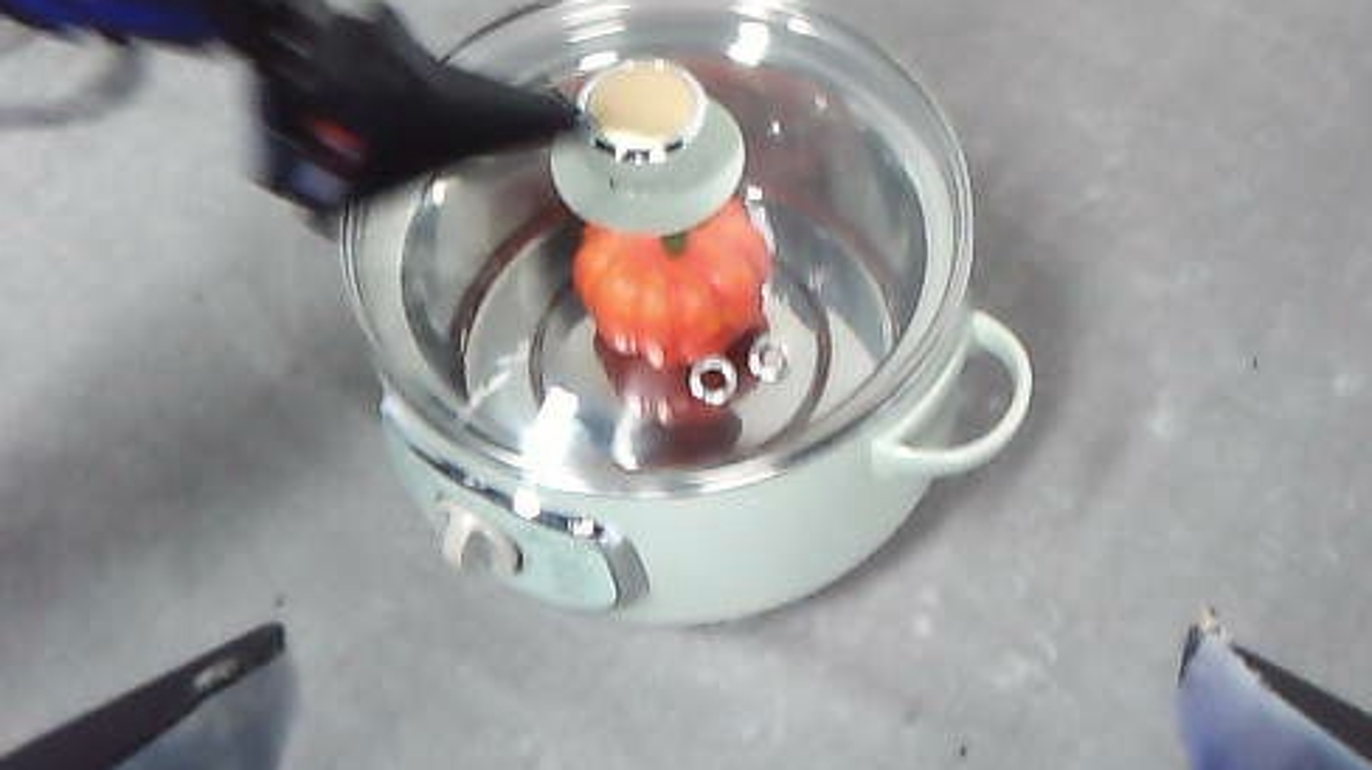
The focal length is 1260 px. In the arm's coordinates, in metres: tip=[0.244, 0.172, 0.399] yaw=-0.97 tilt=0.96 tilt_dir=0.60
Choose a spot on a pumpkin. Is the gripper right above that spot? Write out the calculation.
Pumpkin: pixel (670, 288)
Where the gripper would land: below the picture
Error right in the picture: about -0.027 m
Error up in the picture: about 0.272 m
Picture right, in the arm's axes = (cos(yaw), sin(yaw)) = (cos(-0.97), sin(-0.97)) = (0.565, -0.825)
Picture up, in the arm's axes = (-sin(yaw), cos(yaw)) = (0.825, 0.565)
Move = error right * picture right + error up * picture up = -0.027 * (0.565, -0.825) + 0.272 * (0.825, 0.565) = (0.209, 0.176) m
New position = tip + move = (0.244, 0.172) + (0.209, 0.176) = (0.453, 0.348) m
Length of the move = sqrt(0.209^2 + 0.176^2) = 0.273 m
Lined up (within 0.02 m)? 0.273 >= 0.02, so no
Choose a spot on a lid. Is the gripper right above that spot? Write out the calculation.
Lid: pixel (667, 223)
Where the gripper would land: below the picture
Error right in the picture: about -0.025 m
Error up in the picture: about 0.252 m
Picture right, in the arm's axes = (cos(yaw), sin(yaw)) = (cos(-0.97), sin(-0.97)) = (0.565, -0.825)
Picture up, in the arm's axes = (-sin(yaw), cos(yaw)) = (0.825, 0.565)
Move = error right * picture right + error up * picture up = -0.025 * (0.565, -0.825) + 0.252 * (0.825, 0.565) = (0.194, 0.163) m
New position = tip + move = (0.244, 0.172) + (0.194, 0.163) = (0.438, 0.335) m
Length of the move = sqrt(0.194^2 + 0.163^2) = 0.253 m
Lined up (within 0.02 m)? 0.253 >= 0.02, so no
